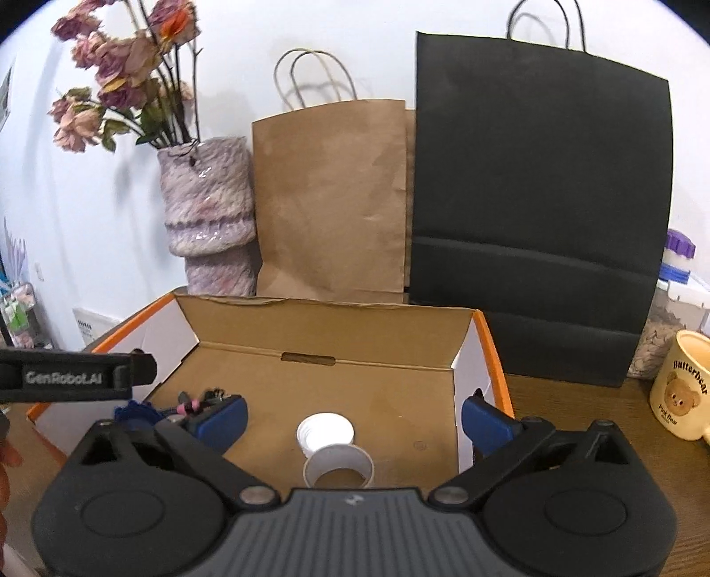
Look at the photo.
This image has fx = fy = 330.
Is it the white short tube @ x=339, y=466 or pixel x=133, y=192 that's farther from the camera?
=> Pixel x=133, y=192.
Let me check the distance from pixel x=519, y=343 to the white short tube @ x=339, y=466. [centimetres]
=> 20.7 centimetres.
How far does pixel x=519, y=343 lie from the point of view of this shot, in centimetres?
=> 29.8 centimetres.
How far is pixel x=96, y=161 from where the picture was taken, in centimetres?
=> 53.8 centimetres.
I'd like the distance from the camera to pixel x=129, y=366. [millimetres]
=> 134 millimetres.
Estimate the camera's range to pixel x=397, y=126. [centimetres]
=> 30.5 centimetres.
